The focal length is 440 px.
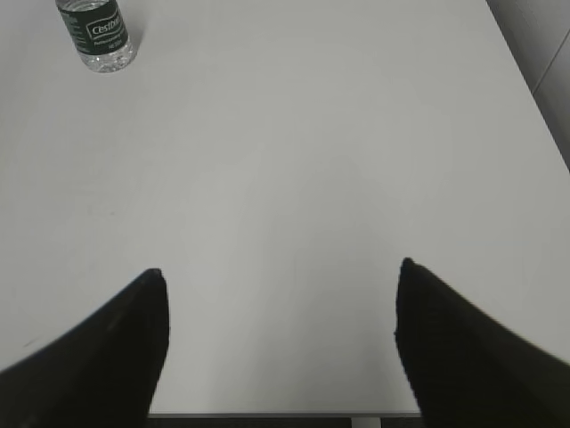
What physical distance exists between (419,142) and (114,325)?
412 millimetres

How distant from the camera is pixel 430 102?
19.21 inches

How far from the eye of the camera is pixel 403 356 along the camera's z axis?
116 millimetres

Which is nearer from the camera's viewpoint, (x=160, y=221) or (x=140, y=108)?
(x=160, y=221)

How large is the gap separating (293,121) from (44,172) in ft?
0.83

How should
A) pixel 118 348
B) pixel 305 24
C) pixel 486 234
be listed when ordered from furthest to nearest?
1. pixel 305 24
2. pixel 486 234
3. pixel 118 348

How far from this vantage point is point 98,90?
1.621ft

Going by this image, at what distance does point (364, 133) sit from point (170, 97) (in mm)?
218

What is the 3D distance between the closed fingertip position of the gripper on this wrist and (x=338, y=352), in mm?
232

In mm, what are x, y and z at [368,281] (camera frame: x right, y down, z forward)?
(68, 69, 363)

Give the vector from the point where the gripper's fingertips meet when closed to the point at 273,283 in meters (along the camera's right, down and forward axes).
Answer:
(-0.010, 0.045, 0.241)

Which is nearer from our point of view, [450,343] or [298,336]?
[450,343]

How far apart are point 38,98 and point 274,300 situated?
0.35 m

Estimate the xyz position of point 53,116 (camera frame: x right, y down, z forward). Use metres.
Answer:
(-0.249, -0.087, 0.470)

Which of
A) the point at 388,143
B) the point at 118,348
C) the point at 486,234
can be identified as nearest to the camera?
the point at 118,348

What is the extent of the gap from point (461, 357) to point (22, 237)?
401mm

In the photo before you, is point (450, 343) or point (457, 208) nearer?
point (450, 343)

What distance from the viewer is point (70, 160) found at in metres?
0.43

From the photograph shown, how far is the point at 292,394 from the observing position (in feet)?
1.03

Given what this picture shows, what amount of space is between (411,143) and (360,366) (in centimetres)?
23.3

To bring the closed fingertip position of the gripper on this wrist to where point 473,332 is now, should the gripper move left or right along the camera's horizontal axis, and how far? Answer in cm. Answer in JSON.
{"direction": "right", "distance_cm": 3.7}

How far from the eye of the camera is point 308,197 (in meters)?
0.41

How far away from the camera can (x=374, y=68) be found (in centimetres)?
52.2

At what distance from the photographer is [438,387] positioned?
0.10 meters

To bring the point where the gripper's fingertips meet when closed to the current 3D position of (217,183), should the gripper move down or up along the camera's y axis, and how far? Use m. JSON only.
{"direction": "up", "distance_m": 0.039}

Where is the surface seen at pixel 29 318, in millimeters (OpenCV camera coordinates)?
(-201, 94, 344)

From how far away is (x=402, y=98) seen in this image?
492 millimetres
